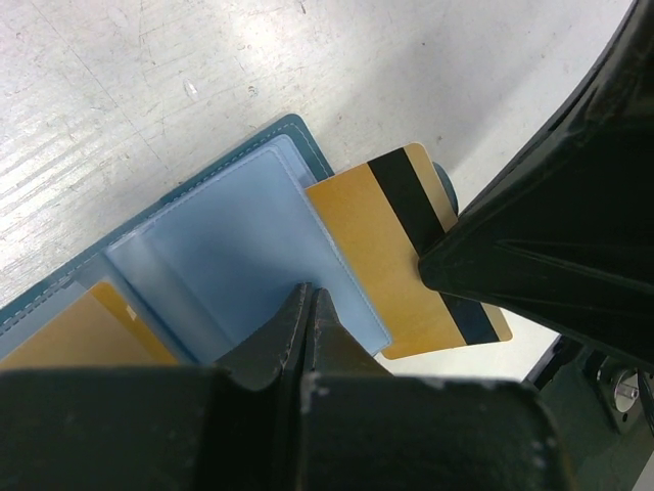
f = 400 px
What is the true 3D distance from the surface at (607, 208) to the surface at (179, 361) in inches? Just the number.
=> 5.0
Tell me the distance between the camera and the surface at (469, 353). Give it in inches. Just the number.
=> 8.1
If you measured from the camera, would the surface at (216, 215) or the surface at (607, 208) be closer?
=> surface at (607, 208)
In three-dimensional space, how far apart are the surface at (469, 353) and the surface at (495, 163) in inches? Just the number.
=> 3.8
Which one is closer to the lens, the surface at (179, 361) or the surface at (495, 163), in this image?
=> surface at (179, 361)
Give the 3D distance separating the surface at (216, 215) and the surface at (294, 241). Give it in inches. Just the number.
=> 1.1
